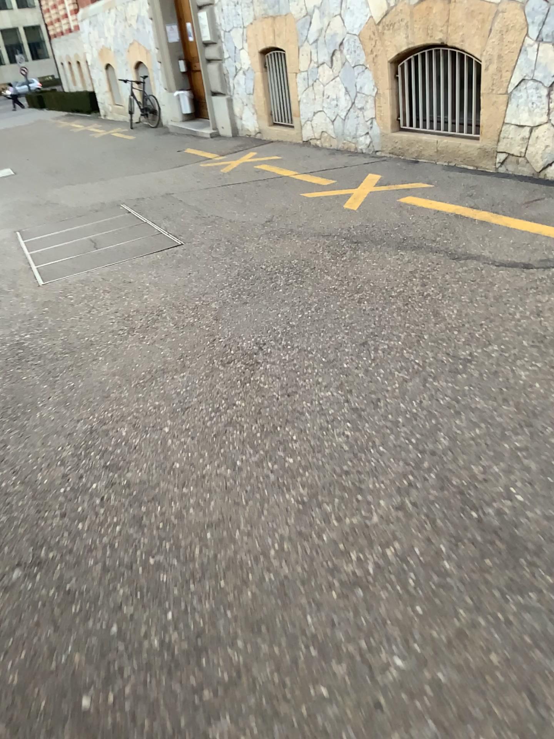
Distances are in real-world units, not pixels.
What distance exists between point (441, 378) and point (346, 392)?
15.8 inches

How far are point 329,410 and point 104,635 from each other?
1.20 metres

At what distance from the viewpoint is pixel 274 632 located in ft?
5.24

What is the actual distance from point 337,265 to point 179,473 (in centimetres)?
218

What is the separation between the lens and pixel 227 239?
16.3 ft

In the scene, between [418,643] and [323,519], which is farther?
[323,519]

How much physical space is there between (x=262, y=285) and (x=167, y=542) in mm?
2251

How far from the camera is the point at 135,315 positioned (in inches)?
152

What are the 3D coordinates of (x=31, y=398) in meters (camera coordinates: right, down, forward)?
(-1.23, 0.19, 3.08)

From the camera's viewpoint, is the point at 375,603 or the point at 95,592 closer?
the point at 375,603

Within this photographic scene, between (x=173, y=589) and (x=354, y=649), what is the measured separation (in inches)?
22.5

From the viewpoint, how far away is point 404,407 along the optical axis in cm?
242

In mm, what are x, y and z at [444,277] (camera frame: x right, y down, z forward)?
(972, -486, 3523)

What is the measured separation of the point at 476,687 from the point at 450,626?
165 millimetres

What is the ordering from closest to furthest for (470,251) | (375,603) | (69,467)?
1. (375,603)
2. (69,467)
3. (470,251)

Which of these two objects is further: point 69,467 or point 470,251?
point 470,251

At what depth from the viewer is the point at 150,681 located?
153 cm

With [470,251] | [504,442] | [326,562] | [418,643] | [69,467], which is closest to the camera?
[418,643]

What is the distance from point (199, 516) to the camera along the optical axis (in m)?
2.05

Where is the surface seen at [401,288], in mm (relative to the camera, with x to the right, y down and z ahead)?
(716, -416, 3492)

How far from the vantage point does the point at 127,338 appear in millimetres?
3557

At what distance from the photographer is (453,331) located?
290 cm

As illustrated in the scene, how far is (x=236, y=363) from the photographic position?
9.86 feet
